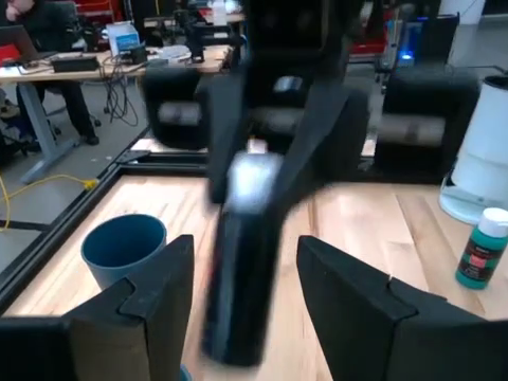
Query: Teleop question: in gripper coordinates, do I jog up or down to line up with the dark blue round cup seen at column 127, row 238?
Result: Down.
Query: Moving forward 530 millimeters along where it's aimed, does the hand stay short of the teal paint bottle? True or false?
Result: False.
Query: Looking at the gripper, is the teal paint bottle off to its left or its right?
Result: right
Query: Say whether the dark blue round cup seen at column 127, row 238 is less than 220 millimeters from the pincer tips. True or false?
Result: False.
